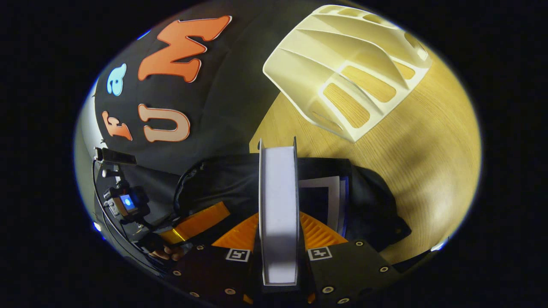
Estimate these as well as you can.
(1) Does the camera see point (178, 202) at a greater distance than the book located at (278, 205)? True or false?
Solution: True.
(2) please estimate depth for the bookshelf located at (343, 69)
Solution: 25.9 centimetres.
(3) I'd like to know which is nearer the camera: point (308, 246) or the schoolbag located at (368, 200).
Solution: Point (308, 246).
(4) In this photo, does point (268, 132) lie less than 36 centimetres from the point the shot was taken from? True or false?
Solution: False.
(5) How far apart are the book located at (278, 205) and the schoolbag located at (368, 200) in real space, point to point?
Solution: 15.3 centimetres.
